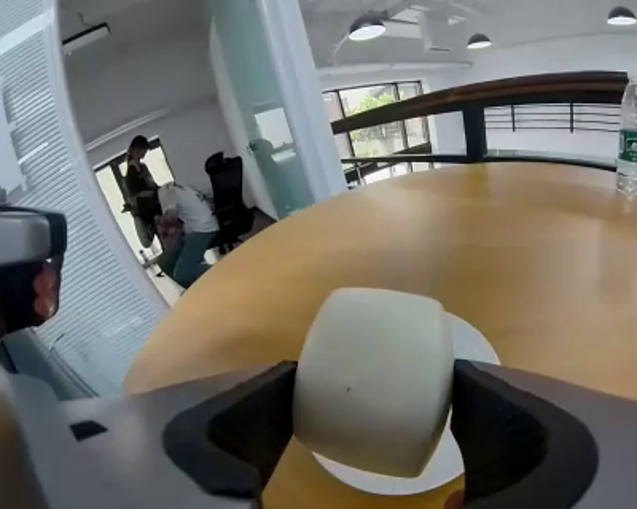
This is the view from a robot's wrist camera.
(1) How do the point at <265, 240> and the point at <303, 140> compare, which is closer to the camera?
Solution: point at <265, 240>
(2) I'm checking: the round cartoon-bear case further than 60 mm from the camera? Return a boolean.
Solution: Not in frame.
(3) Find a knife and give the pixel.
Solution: No knife in this image.
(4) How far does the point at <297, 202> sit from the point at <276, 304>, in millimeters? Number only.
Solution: 1245
